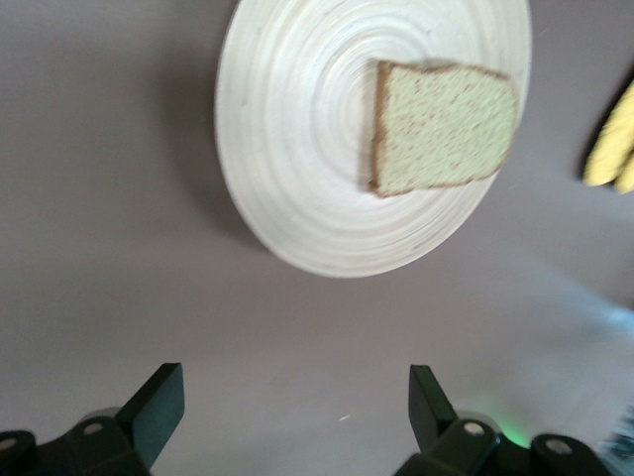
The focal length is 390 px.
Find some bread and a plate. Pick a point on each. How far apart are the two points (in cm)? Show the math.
Bread: at (446, 119), depth ≈ 35.1 cm
Plate: at (295, 86), depth ≈ 29.5 cm
Gap across the image ≈ 13.5 cm
Depth gap = 35.1 − 29.5 = 5.6 cm
Distance = √(gap across the image² + depth gap²) = √(13.5² + 5.6²) = 14.6 cm
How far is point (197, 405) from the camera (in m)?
0.41
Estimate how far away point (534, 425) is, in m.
1.00
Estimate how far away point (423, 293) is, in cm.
51.0
